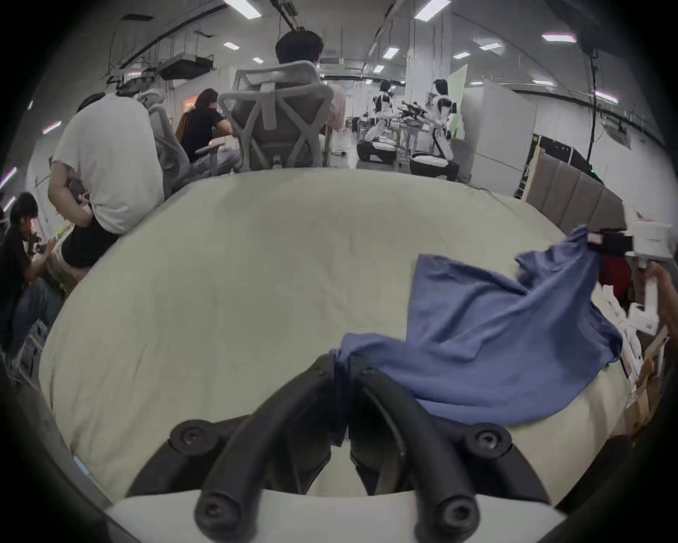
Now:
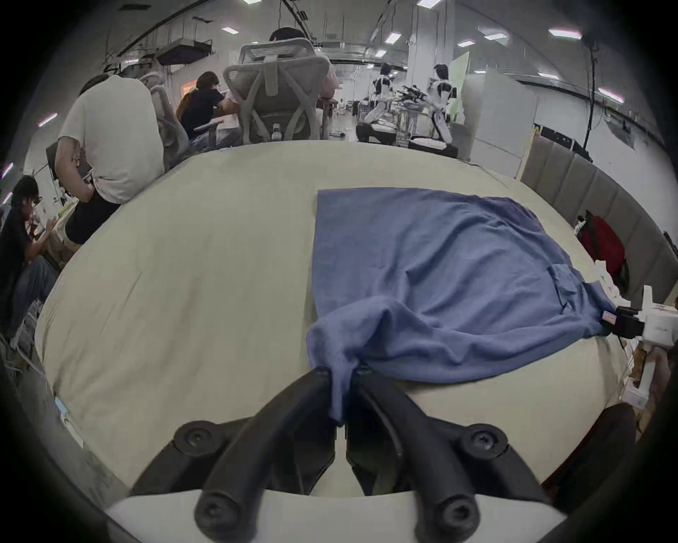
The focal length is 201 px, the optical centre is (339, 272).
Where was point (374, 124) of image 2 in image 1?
[375, 142]
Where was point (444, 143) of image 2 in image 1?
[445, 160]
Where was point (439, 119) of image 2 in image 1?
[440, 136]
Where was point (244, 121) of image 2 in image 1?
[244, 149]
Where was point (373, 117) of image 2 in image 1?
[373, 135]
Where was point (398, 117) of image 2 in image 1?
[398, 133]
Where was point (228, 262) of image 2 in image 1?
[237, 344]
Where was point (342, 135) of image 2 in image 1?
[343, 153]
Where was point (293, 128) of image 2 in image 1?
[294, 159]
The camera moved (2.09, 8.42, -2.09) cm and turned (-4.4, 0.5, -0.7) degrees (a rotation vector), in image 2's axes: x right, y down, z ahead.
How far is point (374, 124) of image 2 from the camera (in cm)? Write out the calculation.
Same point in image 1: (375, 142)
Lens distortion: too large to triangulate
Estimated depth ≈ 281.9 cm
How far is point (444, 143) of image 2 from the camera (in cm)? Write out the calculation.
Same point in image 1: (445, 160)
Lens distortion: too large to triangulate
Estimated depth ≈ 219.8 cm
